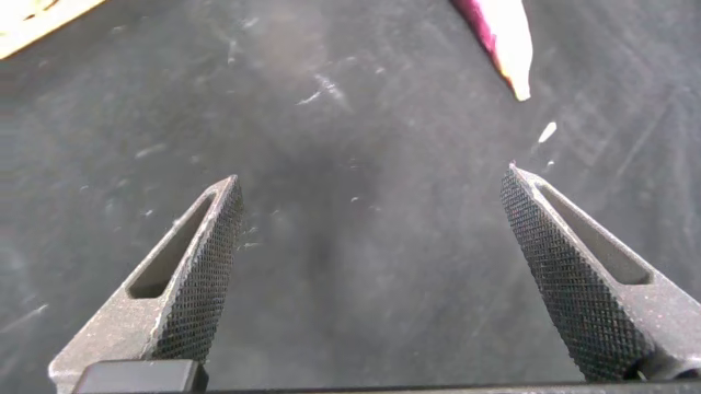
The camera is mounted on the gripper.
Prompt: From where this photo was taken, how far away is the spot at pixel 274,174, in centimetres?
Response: About 20.6 centimetres

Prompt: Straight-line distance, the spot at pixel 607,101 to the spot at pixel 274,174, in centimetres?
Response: About 27.6 centimetres

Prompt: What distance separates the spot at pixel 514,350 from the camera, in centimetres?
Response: About 21.5 centimetres

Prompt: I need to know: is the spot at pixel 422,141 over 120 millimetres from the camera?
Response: Yep

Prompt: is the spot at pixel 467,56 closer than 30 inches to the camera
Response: Yep

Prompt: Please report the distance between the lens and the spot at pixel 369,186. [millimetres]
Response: About 219 millimetres

